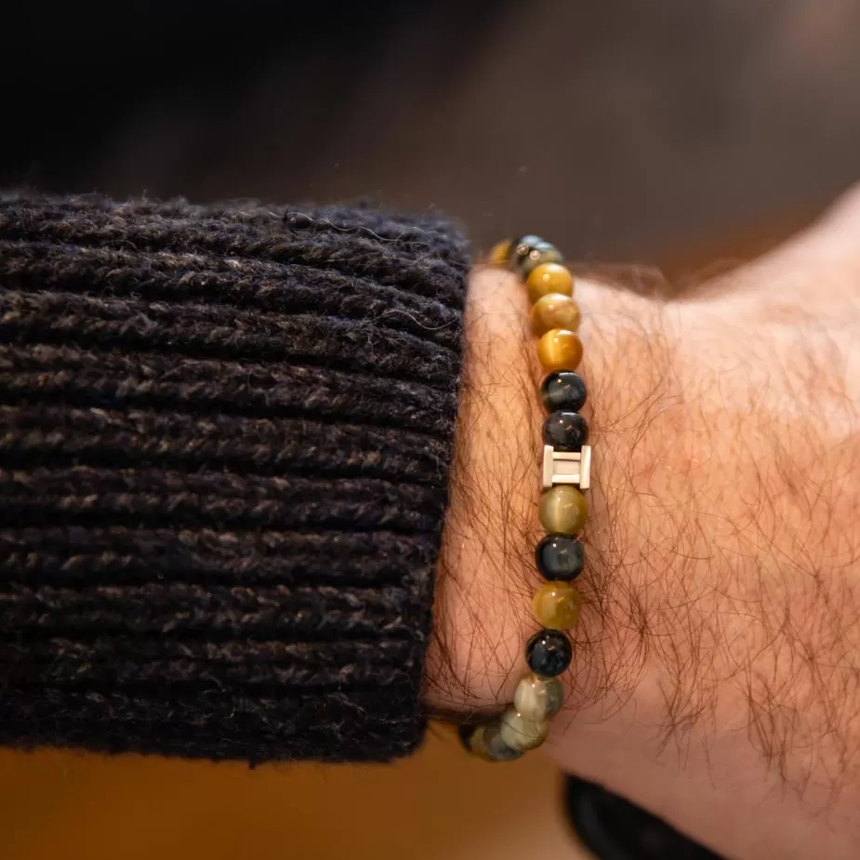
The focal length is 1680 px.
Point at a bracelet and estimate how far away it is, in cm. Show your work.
Pixel: (552, 505)
Endpoints: (532, 747), (561, 254)
Size in the image = √((561 − 532)² + (747 − 254)²) = 494 px
Physical size ≈ 6.5 cm
Depth = focal length × physical size / size in the image = 1680 × 6.5 / 494 = 22.1 cm
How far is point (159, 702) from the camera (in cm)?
21.2
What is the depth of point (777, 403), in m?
0.24
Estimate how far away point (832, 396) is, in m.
0.24
